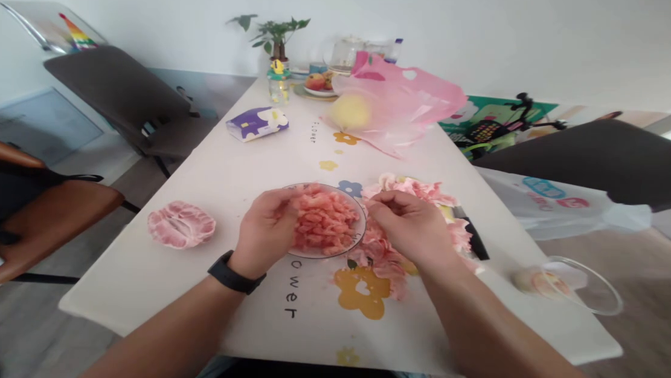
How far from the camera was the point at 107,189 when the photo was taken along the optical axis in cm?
56.7

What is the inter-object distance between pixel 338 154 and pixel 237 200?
334 mm

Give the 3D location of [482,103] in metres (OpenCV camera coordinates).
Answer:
(0.853, -0.673, 1.294)

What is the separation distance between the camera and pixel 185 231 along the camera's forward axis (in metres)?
0.271

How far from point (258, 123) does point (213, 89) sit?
3.189ft

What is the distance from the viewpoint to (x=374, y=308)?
29.8 centimetres

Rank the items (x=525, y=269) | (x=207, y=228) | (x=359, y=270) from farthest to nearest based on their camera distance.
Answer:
1. (x=525, y=269)
2. (x=359, y=270)
3. (x=207, y=228)

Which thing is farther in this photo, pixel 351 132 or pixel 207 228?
pixel 351 132

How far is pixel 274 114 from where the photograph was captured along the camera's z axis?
0.553 metres

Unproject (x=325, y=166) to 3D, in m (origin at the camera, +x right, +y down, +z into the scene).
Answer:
(-0.031, -0.080, 0.512)

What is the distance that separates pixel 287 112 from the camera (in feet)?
2.339

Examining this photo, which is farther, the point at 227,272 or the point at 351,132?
the point at 351,132

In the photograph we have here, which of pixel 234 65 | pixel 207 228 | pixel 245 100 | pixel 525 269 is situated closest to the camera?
pixel 207 228

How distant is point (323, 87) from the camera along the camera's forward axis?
0.801m

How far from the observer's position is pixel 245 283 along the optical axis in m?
0.202

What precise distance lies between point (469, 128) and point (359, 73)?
1261 millimetres

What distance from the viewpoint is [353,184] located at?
485 millimetres

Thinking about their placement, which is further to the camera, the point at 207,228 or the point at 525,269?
the point at 525,269

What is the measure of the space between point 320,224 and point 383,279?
0.159 meters

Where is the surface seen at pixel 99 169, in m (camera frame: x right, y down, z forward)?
(-1.624, -0.177, 1.019)

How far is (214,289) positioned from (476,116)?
5.863 ft

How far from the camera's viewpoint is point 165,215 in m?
0.277

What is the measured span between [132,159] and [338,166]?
68.62 inches
